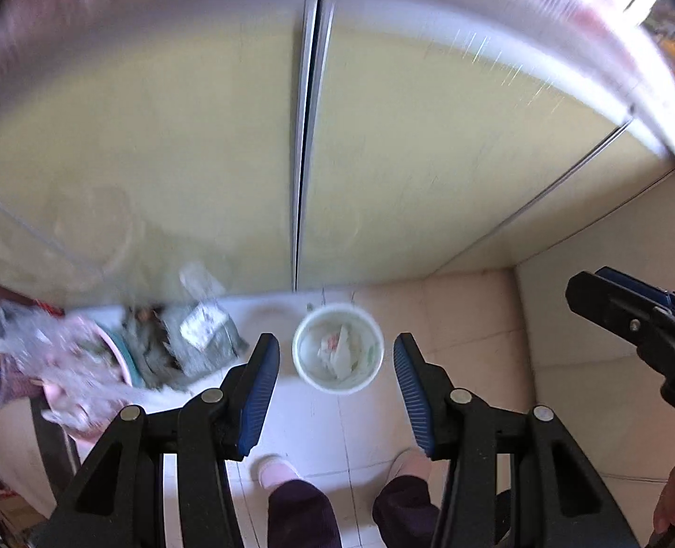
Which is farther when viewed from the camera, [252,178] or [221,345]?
[221,345]

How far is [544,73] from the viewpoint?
0.12m

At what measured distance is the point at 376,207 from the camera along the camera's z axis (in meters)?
0.32

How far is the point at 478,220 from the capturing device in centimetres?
39.9

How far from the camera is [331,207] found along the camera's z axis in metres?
0.31

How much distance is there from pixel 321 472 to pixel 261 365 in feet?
2.23

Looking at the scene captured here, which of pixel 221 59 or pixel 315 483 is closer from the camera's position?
pixel 221 59

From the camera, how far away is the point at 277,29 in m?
0.10

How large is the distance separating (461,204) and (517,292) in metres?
0.66

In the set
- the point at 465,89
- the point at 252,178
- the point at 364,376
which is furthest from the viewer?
the point at 364,376

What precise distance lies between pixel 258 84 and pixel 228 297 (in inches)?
23.54

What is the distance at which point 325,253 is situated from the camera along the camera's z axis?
45.5 centimetres

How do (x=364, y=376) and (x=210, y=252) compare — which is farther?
(x=364, y=376)

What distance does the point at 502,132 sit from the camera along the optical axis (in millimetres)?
197

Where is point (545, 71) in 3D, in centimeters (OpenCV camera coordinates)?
(14.2, -13.7, 12.1)

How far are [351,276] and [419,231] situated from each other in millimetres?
256

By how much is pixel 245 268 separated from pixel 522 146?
43.5 centimetres

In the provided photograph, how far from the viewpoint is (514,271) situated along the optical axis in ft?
2.68

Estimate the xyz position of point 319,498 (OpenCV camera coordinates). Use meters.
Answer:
(-0.037, 0.470, 0.473)

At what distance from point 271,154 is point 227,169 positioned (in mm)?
39

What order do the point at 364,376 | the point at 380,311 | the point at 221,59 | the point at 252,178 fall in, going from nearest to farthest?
the point at 221,59 → the point at 252,178 → the point at 364,376 → the point at 380,311

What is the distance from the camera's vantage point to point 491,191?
0.30 metres

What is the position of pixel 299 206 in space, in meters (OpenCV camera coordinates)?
(-0.040, -0.071, 0.298)
